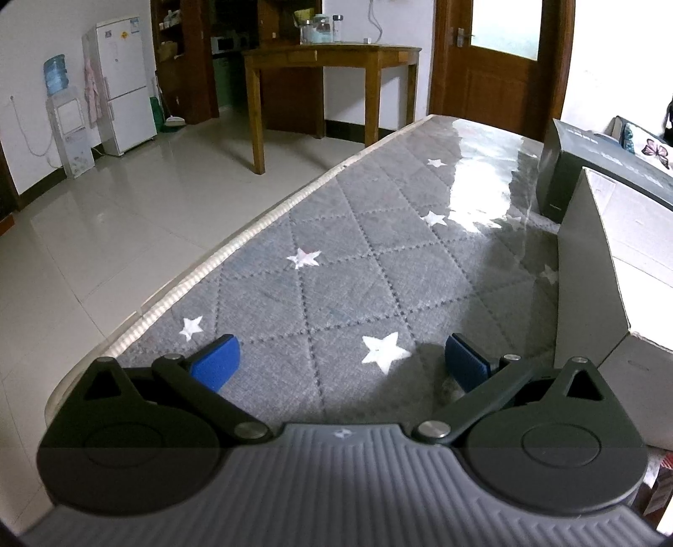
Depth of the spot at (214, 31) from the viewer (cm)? It's roughly 276 centimeters from the lens.
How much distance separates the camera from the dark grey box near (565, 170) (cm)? Close to 21 centimeters.
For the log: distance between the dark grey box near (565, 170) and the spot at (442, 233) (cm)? Estimated: 13 centimeters.
